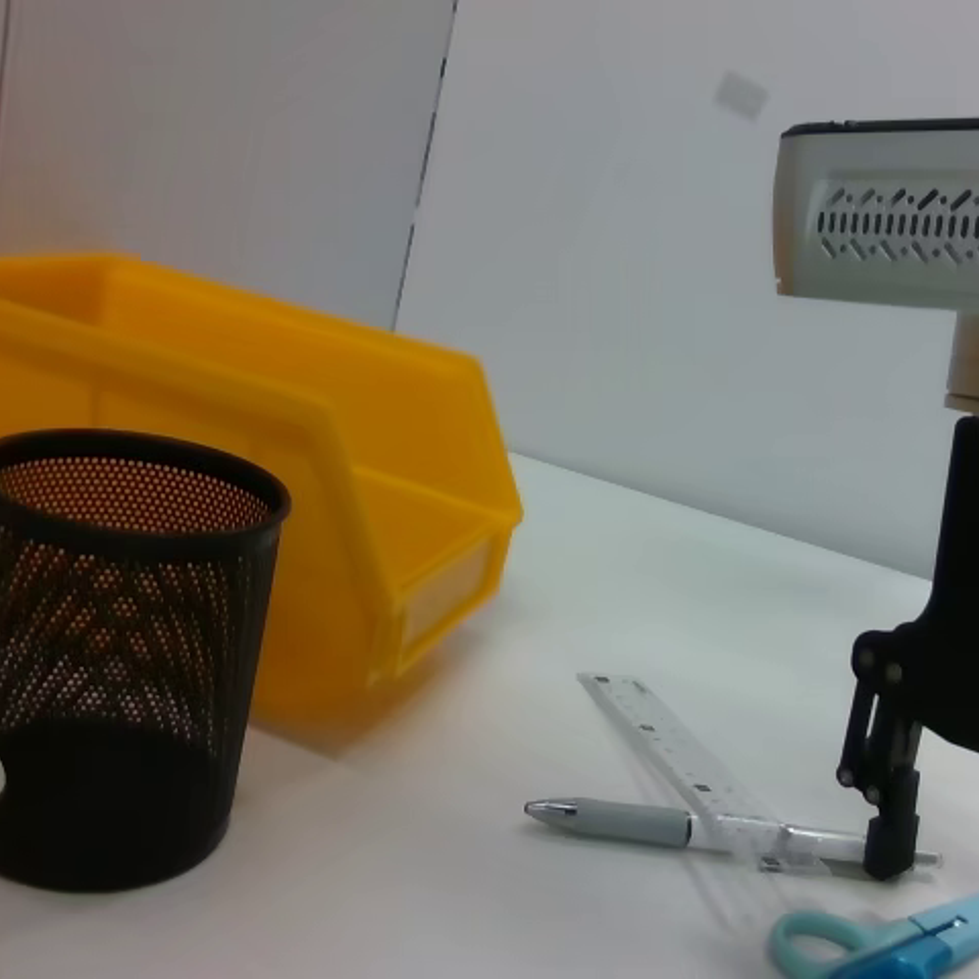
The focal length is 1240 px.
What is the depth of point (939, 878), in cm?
44.1
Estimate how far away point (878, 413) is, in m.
0.803
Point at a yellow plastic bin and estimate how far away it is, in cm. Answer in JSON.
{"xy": [372, 419], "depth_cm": 53.3}
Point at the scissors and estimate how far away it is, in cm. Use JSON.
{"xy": [937, 939], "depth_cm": 38.8}
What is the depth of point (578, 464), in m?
0.867
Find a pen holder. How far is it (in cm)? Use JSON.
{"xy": [121, 549], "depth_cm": 30.2}
